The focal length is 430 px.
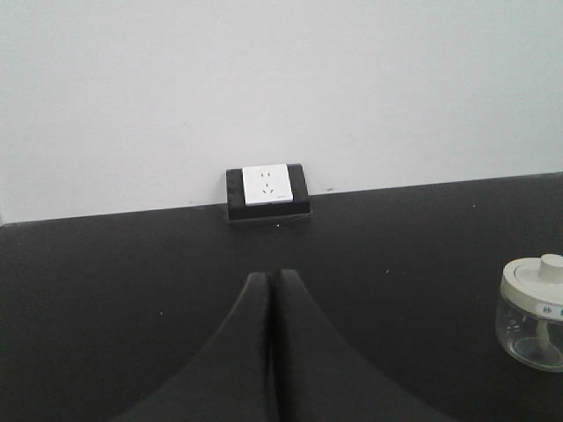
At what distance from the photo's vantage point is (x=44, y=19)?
0.699 m

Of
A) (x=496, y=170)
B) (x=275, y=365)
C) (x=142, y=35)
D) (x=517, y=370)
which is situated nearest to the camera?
(x=275, y=365)

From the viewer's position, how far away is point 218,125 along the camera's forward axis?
0.789 metres

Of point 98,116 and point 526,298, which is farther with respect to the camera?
point 98,116

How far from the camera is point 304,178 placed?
2.621 ft

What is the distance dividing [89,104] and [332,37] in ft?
1.430

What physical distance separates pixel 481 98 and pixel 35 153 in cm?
82.3

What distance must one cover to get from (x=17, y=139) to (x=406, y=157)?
71.4cm

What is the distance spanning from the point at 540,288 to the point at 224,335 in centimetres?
38.0

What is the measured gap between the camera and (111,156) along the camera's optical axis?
789 millimetres

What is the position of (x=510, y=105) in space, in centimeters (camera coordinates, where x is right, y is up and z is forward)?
(46.1, 16.6, 83.4)

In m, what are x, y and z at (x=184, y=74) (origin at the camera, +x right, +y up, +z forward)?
(-0.148, 0.204, 0.752)

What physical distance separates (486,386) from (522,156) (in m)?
0.634

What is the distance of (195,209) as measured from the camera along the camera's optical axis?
81.6 centimetres

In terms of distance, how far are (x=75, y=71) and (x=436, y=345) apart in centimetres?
67.7

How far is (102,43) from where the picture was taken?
0.720 metres

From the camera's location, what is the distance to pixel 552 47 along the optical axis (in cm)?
80.2

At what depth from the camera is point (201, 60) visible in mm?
746

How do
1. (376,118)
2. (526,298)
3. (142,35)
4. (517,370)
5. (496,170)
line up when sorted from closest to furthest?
(526,298) < (517,370) < (142,35) < (376,118) < (496,170)

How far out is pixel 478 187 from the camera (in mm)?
832

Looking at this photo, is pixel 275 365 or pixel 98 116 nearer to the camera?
pixel 275 365

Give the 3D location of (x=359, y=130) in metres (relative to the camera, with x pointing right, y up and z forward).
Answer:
(0.169, 0.116, 0.820)

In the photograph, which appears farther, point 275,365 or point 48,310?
point 48,310
